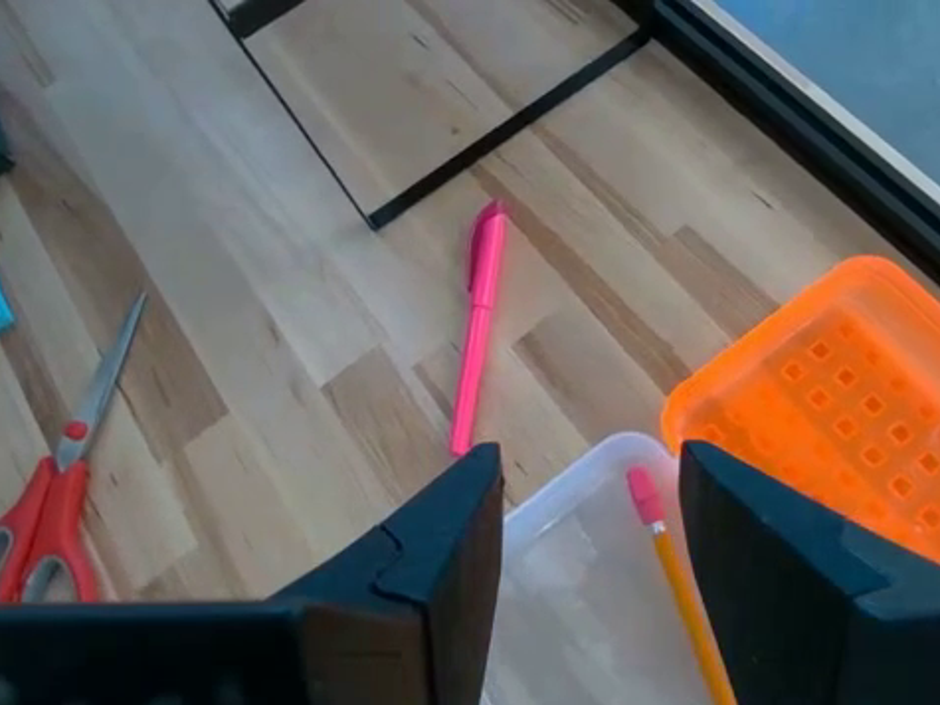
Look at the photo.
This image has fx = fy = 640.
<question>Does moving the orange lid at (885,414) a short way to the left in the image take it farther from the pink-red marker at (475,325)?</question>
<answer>no</answer>
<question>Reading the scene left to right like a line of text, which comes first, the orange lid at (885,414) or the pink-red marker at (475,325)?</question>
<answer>the pink-red marker</answer>
